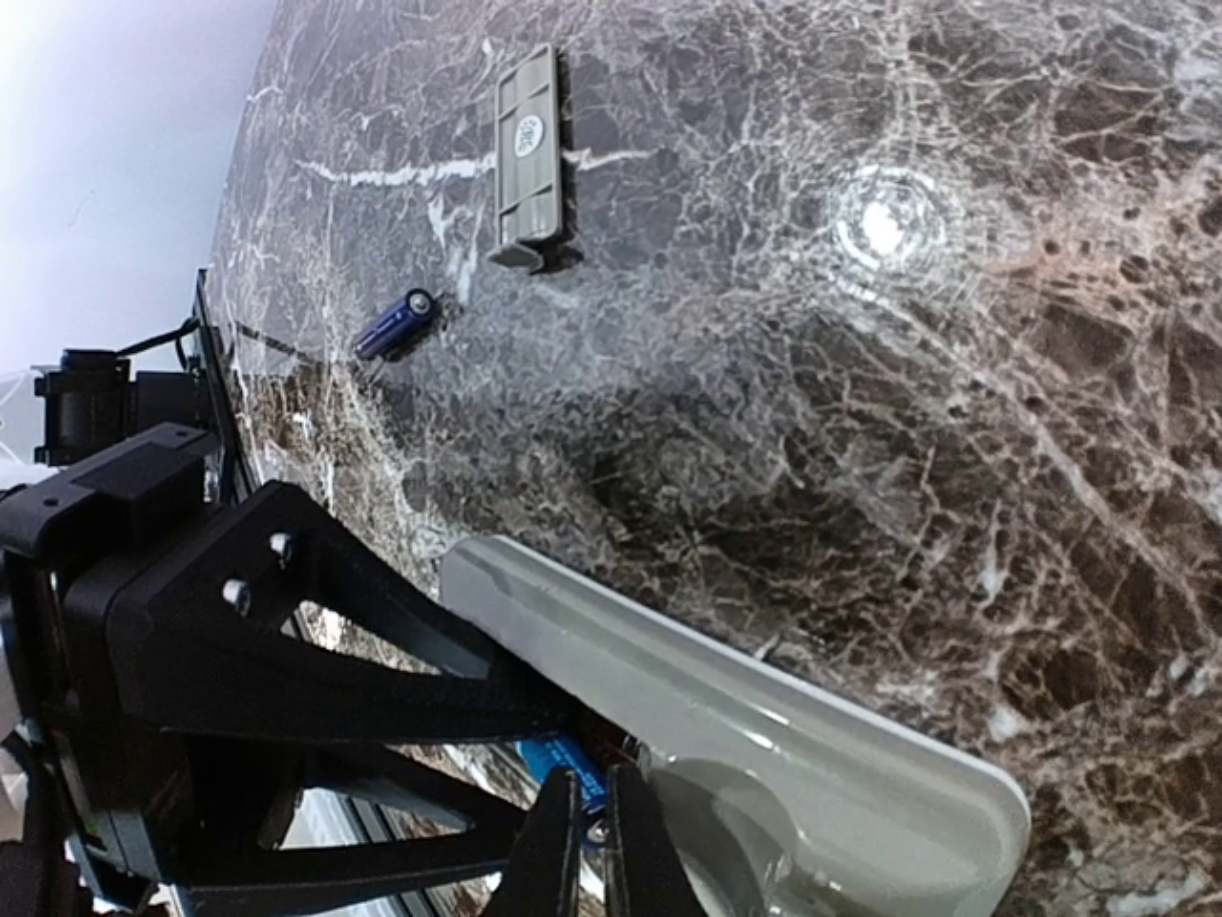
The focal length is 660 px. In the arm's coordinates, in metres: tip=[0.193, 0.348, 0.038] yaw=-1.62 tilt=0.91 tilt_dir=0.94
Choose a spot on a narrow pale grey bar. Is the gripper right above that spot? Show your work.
Narrow pale grey bar: at (526, 155)
Spot straight below the gripper: (710, 738)
Error right in the picture ≈ -0.051 m
Error up in the picture ≈ 0.127 m
Picture right, in the arm's axes = (cos(yaw), sin(yaw)) = (cos(-1.62), sin(-1.62)) = (-0.049, -0.999)
Picture up, in the arm's axes = (-sin(yaw), cos(yaw)) = (0.999, -0.049)
Move = error right × picture right + error up × picture up = -0.051 × (-0.049, -0.999) + 0.127 × (0.999, -0.049) = (0.129, 0.045) m
Target = tip + move = (0.193, 0.348) + (0.129, 0.045) = (0.322, 0.393) m
Length of the move = √(0.129² + 0.045²) = 0.137 m
Lined up (within 0.02 m)? 0.137 ≥ 0.02, so no
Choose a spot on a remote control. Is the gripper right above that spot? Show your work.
Remote control: at (802, 767)
Spot straight below the gripper: (710, 738)
Error right in the picture ≈ 0.028 m
Error up in the picture ≈ 0.007 m (measured in the arm's xy plane; from this camera angle, the point appears below the landing spot)
Picture right, in the arm's axes = (cos(yaw), sin(yaw)) = (cos(-1.62), sin(-1.62)) = (-0.049, -0.999)
Picture up, in the arm's axes = (-sin(yaw), cos(yaw)) = (0.999, -0.049)
Move = error right × picture right + error up × picture up = 0.028 × (-0.049, -0.999) + 0.007 × (0.999, -0.049) = (0.006, -0.028) m
Target = tip + move = (0.193, 0.348) + (0.006, -0.028) = (0.199, 0.320) m
Length of the move = √(0.006² + (-0.028)²) = 0.029 m
Lined up (within 0.02 m)? 0.029 ≥ 0.02, so no
